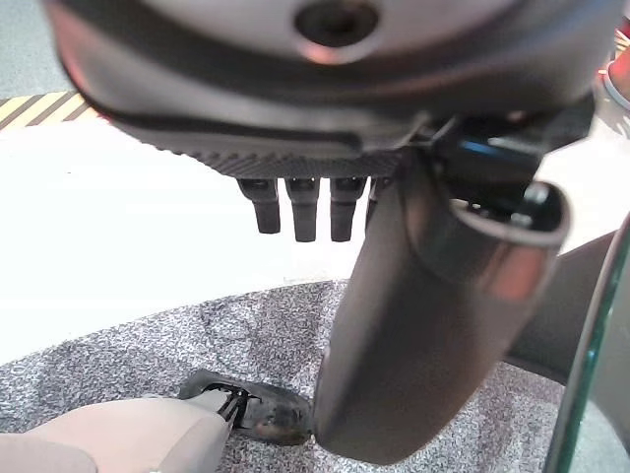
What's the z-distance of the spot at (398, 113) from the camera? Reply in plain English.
Around 51 mm.
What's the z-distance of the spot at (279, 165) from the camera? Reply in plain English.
Around 76 mm.
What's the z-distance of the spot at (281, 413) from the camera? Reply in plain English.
Around 398 mm.
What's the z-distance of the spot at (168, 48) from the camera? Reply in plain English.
Around 45 mm.
